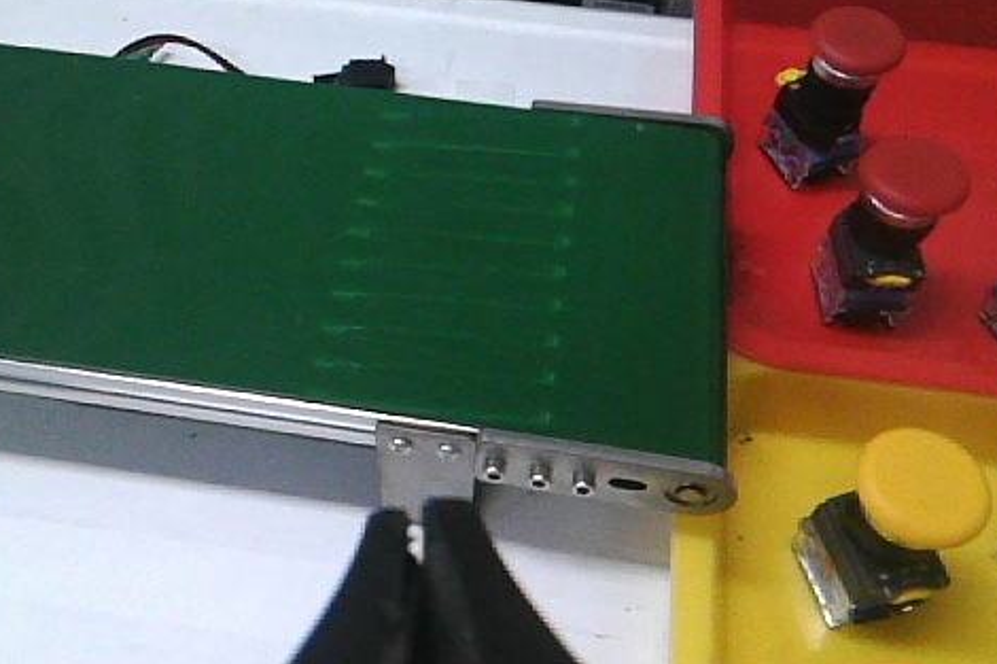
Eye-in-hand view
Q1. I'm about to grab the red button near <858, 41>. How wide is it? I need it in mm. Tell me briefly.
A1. I'd say 35 mm.

